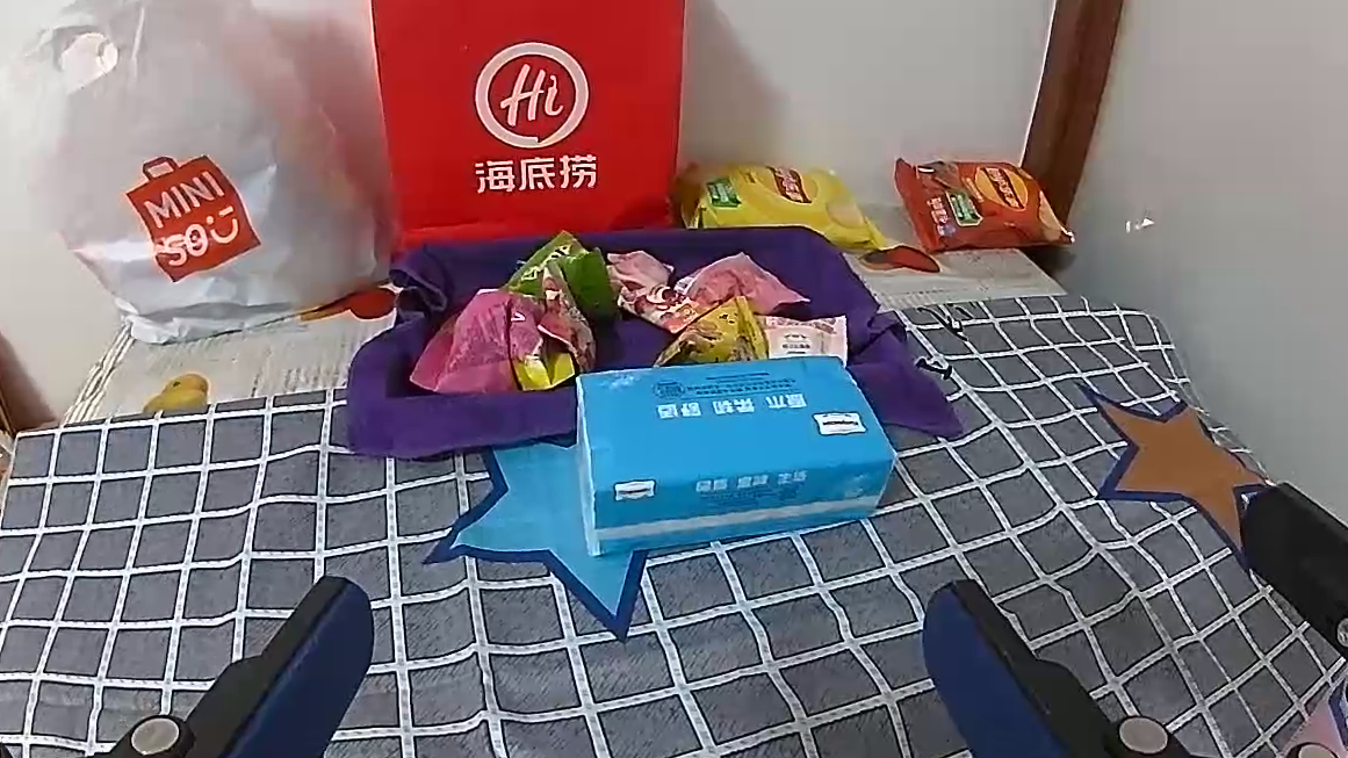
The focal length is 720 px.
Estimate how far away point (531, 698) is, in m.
0.292
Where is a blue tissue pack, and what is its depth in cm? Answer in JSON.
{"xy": [721, 448], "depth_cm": 34.4}
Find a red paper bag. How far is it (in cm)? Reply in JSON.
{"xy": [528, 60], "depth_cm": 47.8}
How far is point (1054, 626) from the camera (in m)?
0.312
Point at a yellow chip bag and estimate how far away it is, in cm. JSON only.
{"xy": [708, 196], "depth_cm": 60.6}
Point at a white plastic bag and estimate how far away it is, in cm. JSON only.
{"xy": [180, 159], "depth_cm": 40.9}
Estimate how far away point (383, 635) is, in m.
0.314
